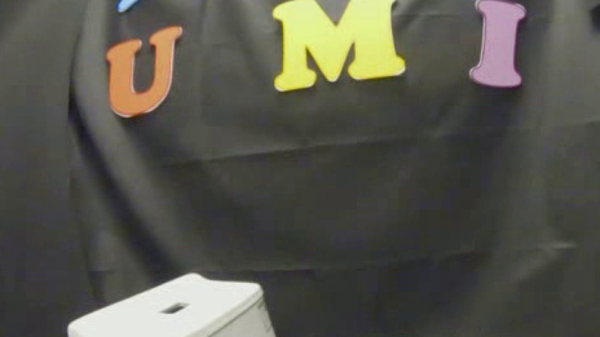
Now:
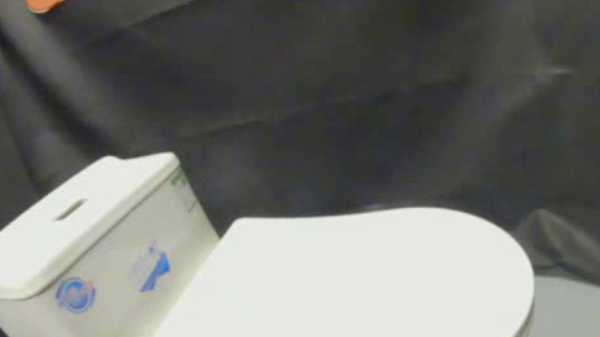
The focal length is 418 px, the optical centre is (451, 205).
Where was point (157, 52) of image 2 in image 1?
[226, 189]
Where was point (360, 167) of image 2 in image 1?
[393, 317]
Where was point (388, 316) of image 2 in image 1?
out of view
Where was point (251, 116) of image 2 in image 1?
[304, 263]
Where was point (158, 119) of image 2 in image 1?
[218, 250]
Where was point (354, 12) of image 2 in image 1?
[403, 187]
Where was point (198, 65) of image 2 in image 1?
[263, 209]
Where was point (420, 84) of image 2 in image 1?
[452, 252]
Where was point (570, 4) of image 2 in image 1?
[577, 187]
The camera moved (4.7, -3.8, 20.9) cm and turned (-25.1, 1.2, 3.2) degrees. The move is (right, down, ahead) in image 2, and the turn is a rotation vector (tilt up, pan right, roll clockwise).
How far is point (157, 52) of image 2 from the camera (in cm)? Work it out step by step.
In image 1: (226, 189)
Lens distortion: too large to triangulate
Depth by eye: about 86.1 cm
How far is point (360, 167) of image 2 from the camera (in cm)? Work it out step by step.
In image 1: (393, 317)
Lens distortion: too large to triangulate
Depth by eye: about 114.0 cm
